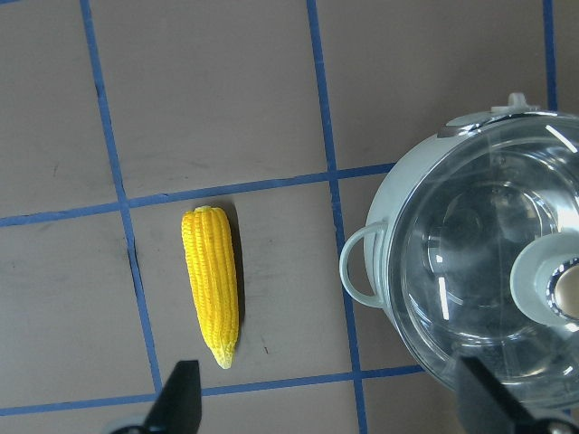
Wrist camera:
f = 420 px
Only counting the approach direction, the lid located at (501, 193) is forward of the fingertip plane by 0.258 m.
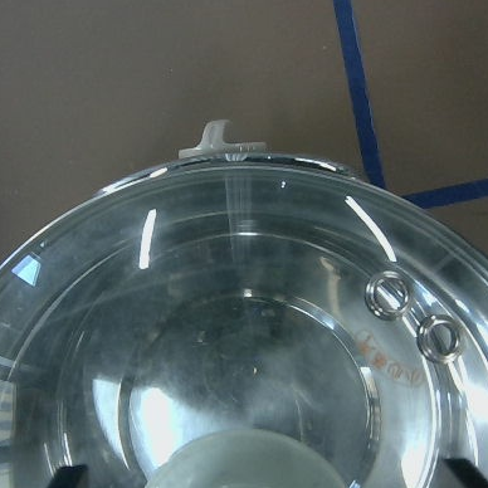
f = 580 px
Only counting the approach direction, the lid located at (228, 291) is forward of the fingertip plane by 0.132 m.
